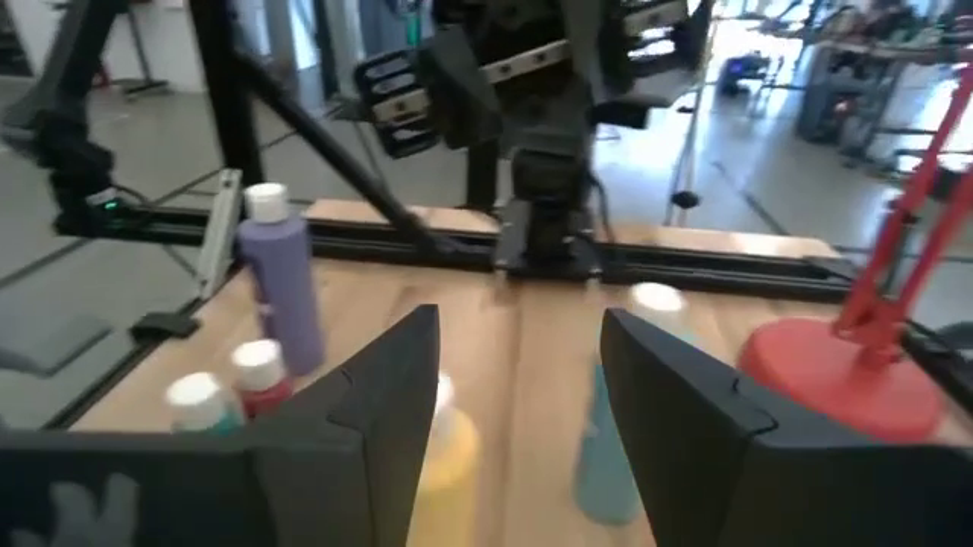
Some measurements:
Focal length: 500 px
If the two objects switched spots, which would shift left in the camera's view, the purple bottle near 275,243 or the yellow bottle near 444,511?

the yellow bottle

Is `depth(the purple bottle near 275,243) - depth(the yellow bottle near 444,511)` positive or negative?

positive

Moving the purple bottle near 275,243 away from the photo's centre by pulling: which side is the puller on, right or left?

left

If the photo is cropped starting at the upper edge, would the yellow bottle near 444,511 be removed before the white cap near 268,207?

no

If a robot used the white cap near 268,207's position as its estimate of where the yellow bottle near 444,511 is, which way would that estimate be off in the image, right or left?

left

Judging sizes from this photo as if everything were the same distance away, would you overestimate or underestimate the size of the yellow bottle near 444,511 relative to the purple bottle near 275,243?

overestimate

